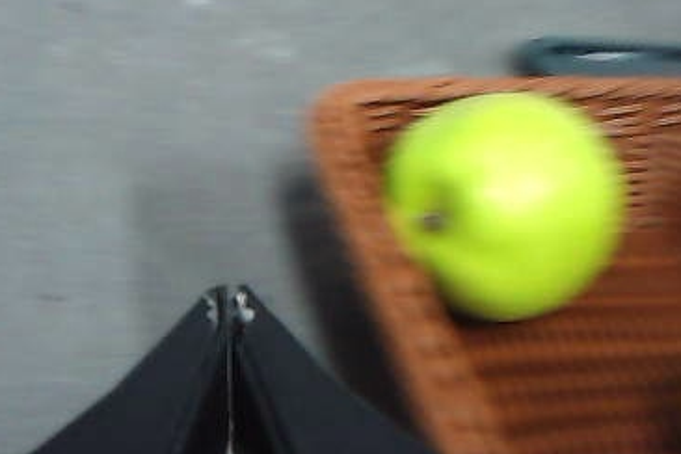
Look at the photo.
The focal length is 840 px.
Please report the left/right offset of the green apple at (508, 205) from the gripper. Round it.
Right: 8 centimeters.

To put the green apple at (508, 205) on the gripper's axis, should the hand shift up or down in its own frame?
Down.

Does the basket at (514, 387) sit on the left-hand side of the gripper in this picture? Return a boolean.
False

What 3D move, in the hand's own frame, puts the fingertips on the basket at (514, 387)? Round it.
Right: 9 centimeters, down: 9 centimeters and forward: 10 centimeters.

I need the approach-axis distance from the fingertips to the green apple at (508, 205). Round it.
11 centimeters.

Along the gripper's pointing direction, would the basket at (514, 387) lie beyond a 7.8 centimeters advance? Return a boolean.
True

